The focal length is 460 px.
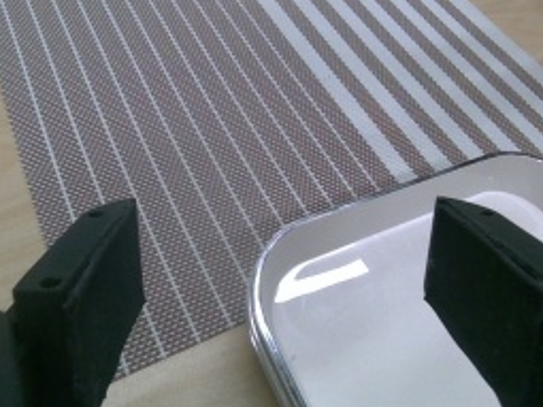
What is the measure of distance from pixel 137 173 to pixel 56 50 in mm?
88

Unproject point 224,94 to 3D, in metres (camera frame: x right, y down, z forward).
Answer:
(-0.024, -0.054, 0.229)

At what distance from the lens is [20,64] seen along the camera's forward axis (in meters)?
0.21

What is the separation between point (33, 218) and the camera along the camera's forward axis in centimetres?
17.2

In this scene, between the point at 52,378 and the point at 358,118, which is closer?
the point at 52,378

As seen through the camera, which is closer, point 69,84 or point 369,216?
point 369,216

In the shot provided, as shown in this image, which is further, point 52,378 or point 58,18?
point 58,18

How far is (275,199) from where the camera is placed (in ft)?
0.66

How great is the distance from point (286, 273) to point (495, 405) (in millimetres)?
85

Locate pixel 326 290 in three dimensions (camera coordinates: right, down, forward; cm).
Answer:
(2.0, 3.3, 17.4)

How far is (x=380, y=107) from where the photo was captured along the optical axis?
24.7 centimetres

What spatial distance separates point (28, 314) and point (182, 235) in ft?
0.40

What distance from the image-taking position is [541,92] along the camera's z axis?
0.929 ft

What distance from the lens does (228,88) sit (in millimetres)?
232

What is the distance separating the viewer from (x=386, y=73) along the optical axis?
26.4 cm

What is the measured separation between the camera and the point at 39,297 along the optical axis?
60mm

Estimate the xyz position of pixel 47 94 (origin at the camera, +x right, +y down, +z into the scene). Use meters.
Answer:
(-0.104, -0.050, 0.206)

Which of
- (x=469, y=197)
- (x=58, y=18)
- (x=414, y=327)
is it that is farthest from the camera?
(x=58, y=18)

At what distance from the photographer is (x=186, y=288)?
169 millimetres

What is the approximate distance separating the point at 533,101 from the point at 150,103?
0.22 meters

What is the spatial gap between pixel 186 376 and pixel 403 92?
7.37 inches

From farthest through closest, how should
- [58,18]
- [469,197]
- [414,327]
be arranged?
[58,18]
[469,197]
[414,327]

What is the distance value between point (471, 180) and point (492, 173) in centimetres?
1.3
